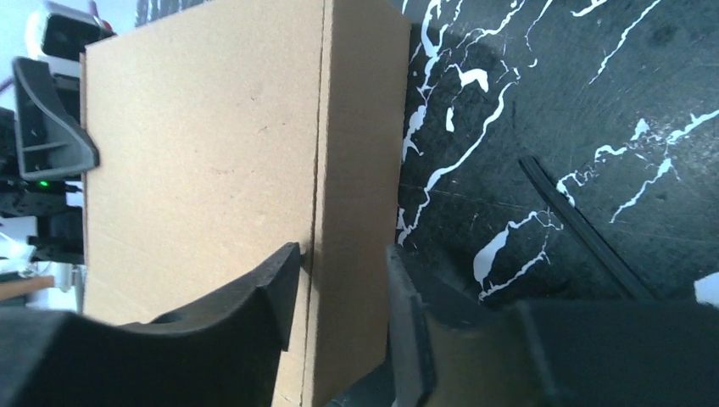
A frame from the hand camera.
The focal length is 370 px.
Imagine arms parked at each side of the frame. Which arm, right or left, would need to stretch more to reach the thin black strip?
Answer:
left
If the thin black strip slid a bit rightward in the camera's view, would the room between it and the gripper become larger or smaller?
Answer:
larger
